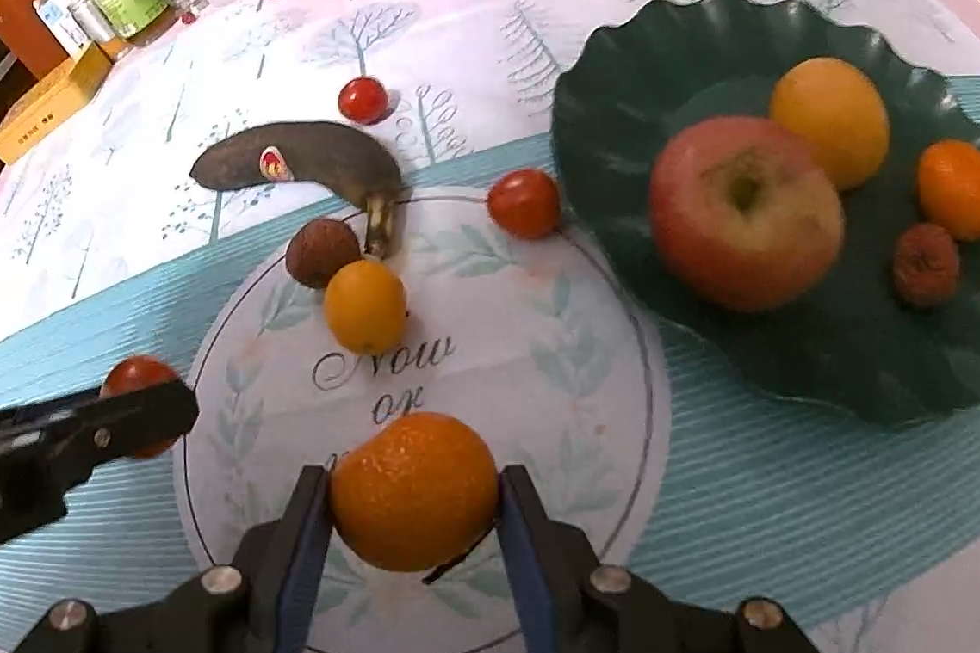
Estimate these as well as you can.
Suppose this photo were printed on window glass so it reads correctly from indoors. Seen from indoors, is the apple to the right or left of the tangerine at (412, 497)?
right
Which image half, right or left, should the arm drop a lid in so it is on the other side from the apple?
left
